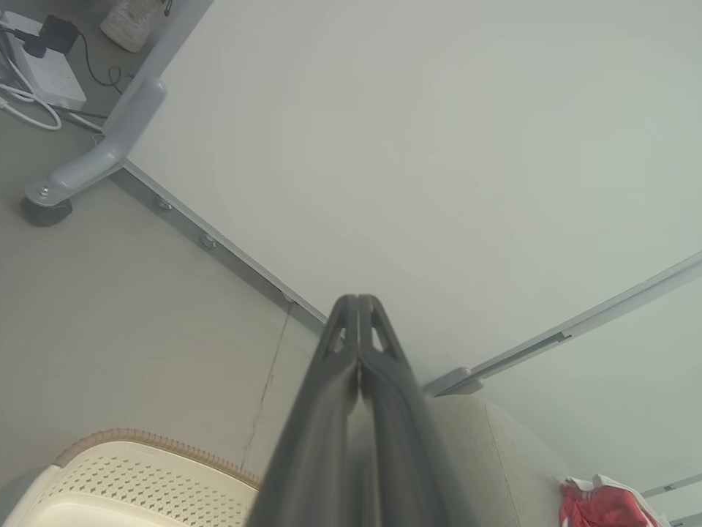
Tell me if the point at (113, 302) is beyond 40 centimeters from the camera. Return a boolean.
true

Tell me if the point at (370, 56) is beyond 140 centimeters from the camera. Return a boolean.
false

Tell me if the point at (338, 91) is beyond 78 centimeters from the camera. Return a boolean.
false

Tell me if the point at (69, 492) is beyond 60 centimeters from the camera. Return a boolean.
false

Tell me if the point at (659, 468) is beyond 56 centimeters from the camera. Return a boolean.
true

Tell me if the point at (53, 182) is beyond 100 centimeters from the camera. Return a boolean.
false

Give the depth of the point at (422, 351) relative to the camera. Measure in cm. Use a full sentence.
From the lens, the point at (422, 351) is about 93.7 centimeters away.

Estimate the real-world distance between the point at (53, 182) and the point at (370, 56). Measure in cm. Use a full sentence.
The segment joining the point at (53, 182) and the point at (370, 56) has a length of 52.0 centimeters.

